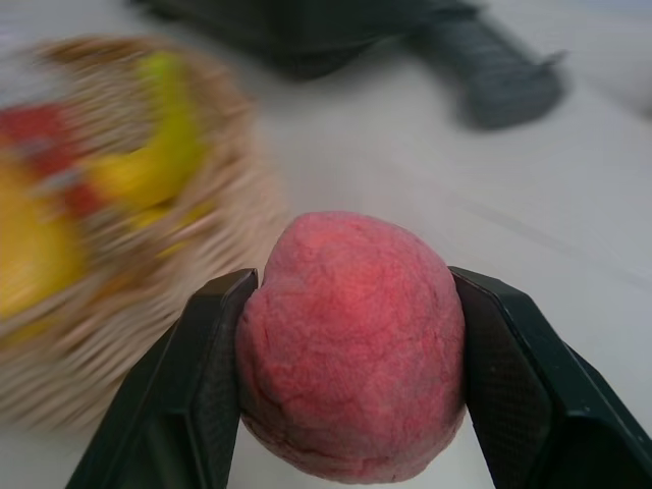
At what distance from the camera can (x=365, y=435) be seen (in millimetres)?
67

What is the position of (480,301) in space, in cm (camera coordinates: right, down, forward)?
(3.0, 1.1, 7.6)

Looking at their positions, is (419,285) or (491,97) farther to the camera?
(491,97)

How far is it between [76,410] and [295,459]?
0.375 feet

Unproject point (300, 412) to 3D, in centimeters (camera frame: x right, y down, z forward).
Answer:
(-0.4, 2.9, 6.8)

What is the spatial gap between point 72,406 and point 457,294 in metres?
0.143

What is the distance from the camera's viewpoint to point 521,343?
0.064 meters

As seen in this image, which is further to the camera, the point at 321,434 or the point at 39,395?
the point at 39,395

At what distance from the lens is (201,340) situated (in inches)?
2.55

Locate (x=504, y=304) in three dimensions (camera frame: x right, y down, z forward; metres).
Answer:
(0.032, 0.011, 0.071)

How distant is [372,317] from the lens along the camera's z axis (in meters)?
0.071

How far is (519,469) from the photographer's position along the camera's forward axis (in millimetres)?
63

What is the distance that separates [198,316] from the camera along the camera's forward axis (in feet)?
0.230

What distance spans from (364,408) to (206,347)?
0.028 metres

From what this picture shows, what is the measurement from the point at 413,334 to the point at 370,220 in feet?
0.105

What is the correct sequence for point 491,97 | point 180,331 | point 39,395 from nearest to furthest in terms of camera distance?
1. point 180,331
2. point 39,395
3. point 491,97

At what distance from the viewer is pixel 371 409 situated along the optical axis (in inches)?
2.61

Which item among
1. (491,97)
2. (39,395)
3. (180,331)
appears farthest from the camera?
(491,97)

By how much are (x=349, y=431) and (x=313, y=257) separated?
33mm

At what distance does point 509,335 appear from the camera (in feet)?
0.215

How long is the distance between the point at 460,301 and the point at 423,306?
13mm

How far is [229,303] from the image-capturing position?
0.244ft
